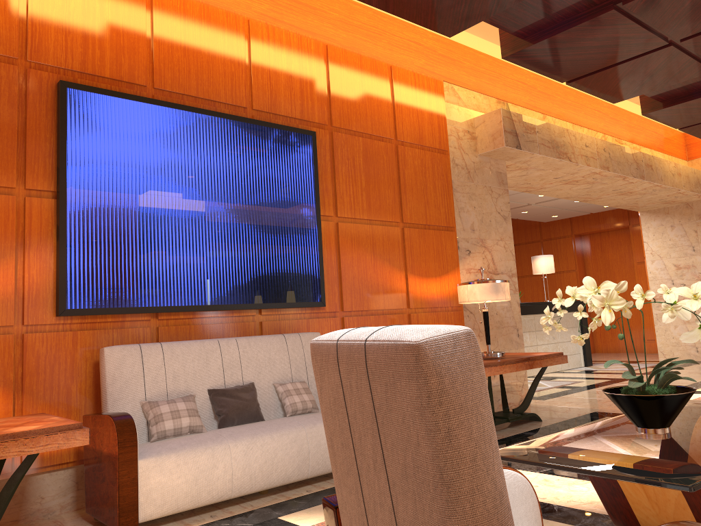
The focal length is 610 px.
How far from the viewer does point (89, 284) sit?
145 inches

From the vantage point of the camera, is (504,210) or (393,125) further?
(504,210)

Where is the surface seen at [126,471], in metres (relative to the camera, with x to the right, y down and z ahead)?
(-1.11, 1.15, 3.01)

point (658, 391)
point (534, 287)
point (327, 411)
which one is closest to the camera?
point (327, 411)

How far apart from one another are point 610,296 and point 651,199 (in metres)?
8.92

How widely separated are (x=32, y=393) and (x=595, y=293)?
3044 millimetres

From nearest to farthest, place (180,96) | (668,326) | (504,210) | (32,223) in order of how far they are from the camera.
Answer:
(32,223) → (180,96) → (504,210) → (668,326)

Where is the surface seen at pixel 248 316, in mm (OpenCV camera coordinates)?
(-749, 570, 4468)

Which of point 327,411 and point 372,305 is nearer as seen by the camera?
point 327,411

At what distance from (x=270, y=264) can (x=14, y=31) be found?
2226mm

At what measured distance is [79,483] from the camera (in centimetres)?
358

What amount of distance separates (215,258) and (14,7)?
1.98m

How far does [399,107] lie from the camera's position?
587 cm

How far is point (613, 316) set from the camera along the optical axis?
2.29m

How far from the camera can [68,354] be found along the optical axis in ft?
11.8

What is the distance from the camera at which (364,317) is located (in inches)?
204

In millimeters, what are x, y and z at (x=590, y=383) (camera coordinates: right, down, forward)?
(3218, 1937, 8136)

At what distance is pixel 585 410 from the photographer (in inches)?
234

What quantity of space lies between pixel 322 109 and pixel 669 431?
12.3 feet

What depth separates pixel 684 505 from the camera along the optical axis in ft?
6.86

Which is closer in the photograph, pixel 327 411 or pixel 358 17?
pixel 327 411

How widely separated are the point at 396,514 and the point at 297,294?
3.65 meters

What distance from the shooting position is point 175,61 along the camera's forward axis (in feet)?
14.3
